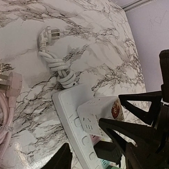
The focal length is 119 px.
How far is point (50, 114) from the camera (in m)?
0.201
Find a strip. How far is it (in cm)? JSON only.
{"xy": [66, 102], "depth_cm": 19.5}
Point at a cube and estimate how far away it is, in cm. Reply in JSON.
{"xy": [101, 109], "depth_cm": 17.3}
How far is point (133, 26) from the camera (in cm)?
58.8
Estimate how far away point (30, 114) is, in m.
0.172
